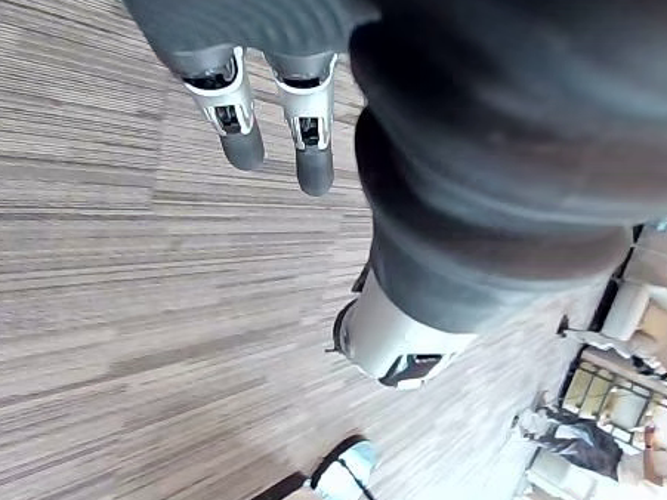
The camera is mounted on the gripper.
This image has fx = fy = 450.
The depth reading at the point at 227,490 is 1.193 m.
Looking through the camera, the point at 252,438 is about 1.187 m away.
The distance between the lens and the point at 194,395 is 0.970 m.
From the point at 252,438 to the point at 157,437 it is 0.303 m.
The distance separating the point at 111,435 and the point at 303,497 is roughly 0.559 m.
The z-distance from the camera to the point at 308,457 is 1.452 m.
